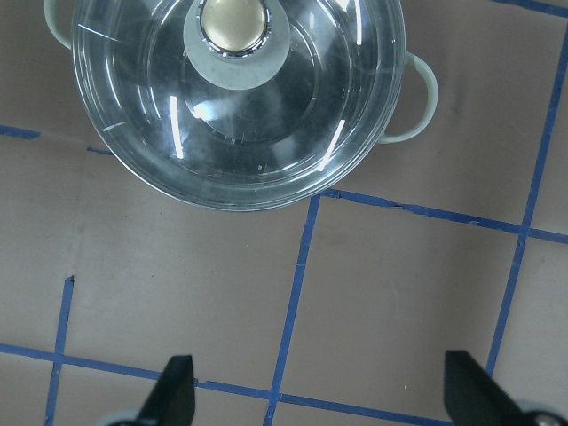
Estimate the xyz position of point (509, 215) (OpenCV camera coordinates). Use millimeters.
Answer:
(249, 2, 459)

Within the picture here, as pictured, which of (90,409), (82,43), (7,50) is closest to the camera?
(82,43)

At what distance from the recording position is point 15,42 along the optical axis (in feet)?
1.410

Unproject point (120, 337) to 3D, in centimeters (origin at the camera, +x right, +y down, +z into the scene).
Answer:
(-18.5, 13.9, 46.0)

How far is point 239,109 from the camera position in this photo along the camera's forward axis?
16.07 inches

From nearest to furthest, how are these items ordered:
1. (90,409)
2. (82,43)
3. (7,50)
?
(82,43) < (7,50) < (90,409)

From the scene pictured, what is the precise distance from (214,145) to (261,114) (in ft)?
0.185

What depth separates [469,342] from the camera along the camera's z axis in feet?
1.544

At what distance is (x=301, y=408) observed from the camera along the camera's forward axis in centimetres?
47.3

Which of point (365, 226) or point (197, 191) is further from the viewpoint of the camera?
point (365, 226)

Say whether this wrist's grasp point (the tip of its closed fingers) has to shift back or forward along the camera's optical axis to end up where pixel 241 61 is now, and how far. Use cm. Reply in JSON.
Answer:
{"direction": "forward", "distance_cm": 9.8}

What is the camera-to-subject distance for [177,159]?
33.6 cm

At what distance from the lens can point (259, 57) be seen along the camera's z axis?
0.259 meters

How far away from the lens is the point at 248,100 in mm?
409

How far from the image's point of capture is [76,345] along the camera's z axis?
1.507 feet

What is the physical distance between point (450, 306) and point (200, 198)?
0.316m

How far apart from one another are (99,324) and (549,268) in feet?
1.670

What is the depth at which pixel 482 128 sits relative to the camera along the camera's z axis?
45.0 centimetres

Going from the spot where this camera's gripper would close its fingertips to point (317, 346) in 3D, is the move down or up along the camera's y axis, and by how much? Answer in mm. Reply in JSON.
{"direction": "down", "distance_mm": 93}

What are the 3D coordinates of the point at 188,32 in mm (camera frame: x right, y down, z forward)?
(-63, -117, 266)

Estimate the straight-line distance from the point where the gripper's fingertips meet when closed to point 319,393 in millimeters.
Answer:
346

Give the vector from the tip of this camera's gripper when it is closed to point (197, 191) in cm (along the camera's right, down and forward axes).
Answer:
(-8.0, -7.4, 15.7)

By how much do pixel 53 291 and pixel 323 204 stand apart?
312mm

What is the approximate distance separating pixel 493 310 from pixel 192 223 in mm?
353

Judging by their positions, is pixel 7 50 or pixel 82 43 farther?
pixel 7 50

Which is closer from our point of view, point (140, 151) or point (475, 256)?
point (140, 151)

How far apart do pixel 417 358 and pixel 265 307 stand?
183 millimetres
